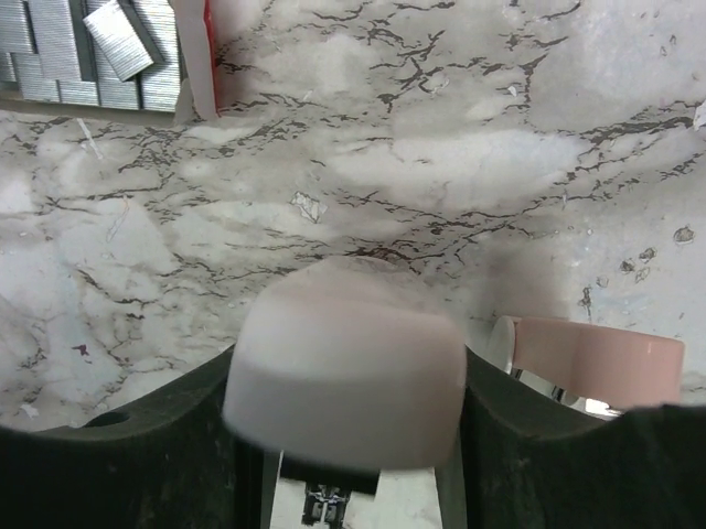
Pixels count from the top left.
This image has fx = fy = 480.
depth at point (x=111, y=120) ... 15.8 cm
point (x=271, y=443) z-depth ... 8.1 cm
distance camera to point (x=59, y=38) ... 13.9 cm
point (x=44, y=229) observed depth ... 17.7 cm
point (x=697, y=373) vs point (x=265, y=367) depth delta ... 8.3 cm
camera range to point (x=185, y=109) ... 14.5 cm
